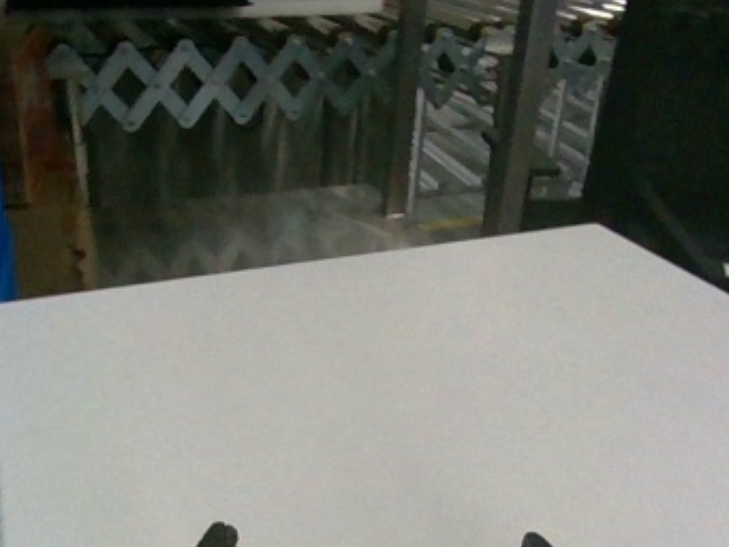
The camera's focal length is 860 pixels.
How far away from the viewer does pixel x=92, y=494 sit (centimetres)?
Roughly 48.8 centimetres.

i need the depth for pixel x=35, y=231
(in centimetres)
116.9 centimetres, roughly.

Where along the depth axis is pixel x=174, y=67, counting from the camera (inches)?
Roughly 66.1 inches.

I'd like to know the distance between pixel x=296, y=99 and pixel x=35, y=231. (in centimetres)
76.7 centimetres or so.

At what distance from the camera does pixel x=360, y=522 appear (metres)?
0.493 metres or so.

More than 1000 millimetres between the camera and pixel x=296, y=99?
yep

